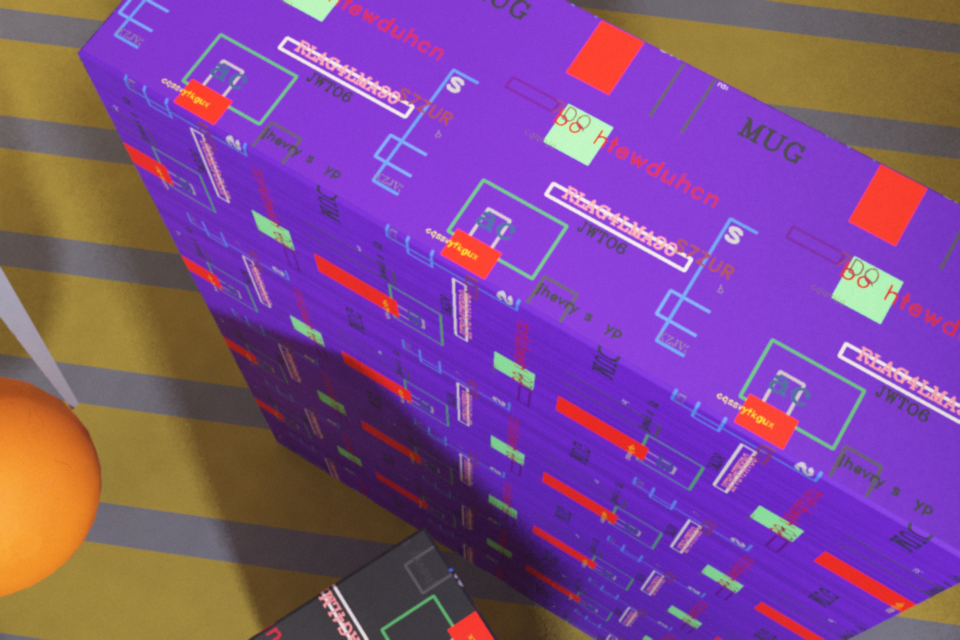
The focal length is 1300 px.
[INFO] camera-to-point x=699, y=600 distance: 13.5 inches
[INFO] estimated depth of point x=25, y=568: 14.8 inches
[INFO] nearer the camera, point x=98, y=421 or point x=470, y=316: point x=470, y=316
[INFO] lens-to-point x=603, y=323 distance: 9.2 inches
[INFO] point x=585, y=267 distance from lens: 9.3 inches
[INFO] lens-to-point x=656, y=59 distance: 10.0 inches
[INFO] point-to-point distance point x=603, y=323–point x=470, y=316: 1.3 inches
